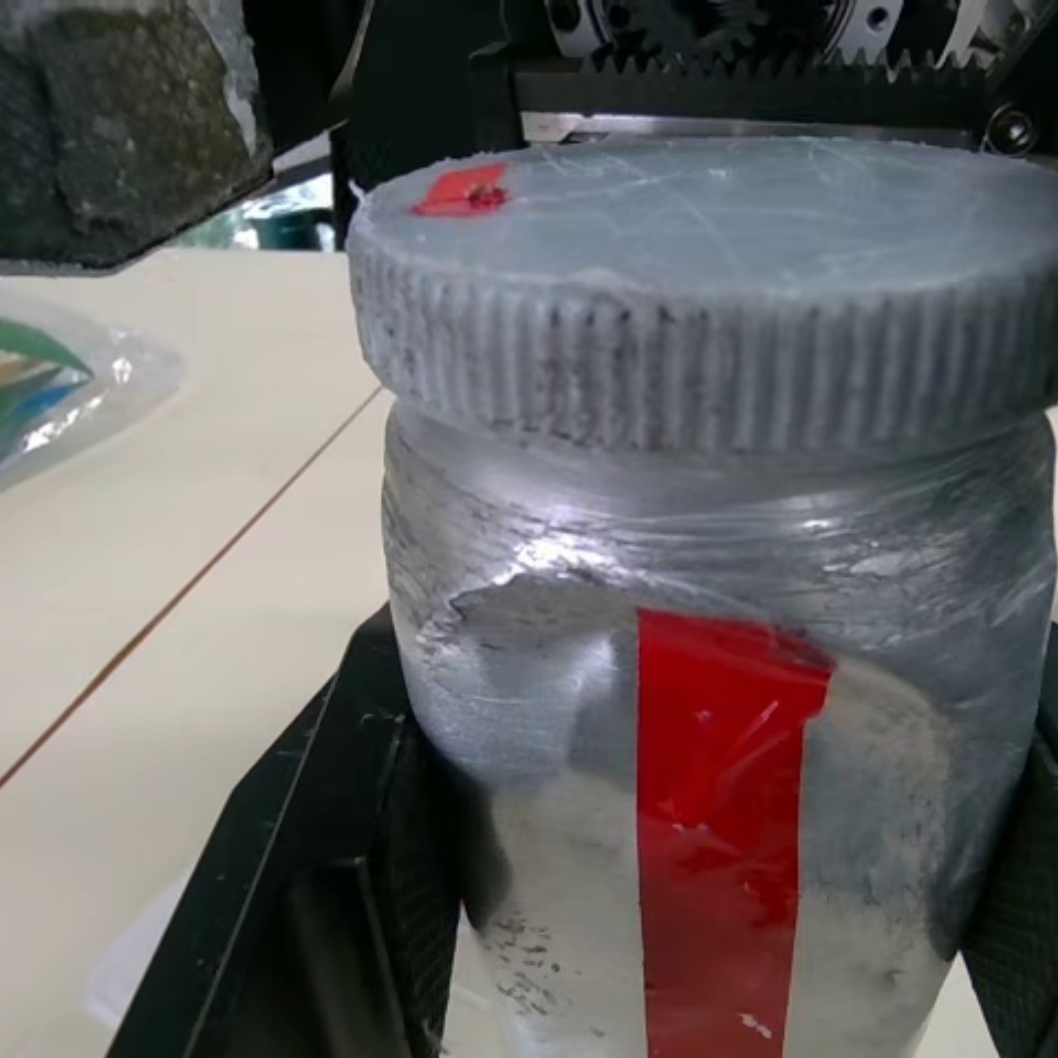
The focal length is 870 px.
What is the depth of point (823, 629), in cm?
5.4
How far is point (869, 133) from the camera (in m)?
0.09
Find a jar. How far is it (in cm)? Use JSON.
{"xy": [713, 730], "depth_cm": 5.7}
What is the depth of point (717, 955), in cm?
6.6
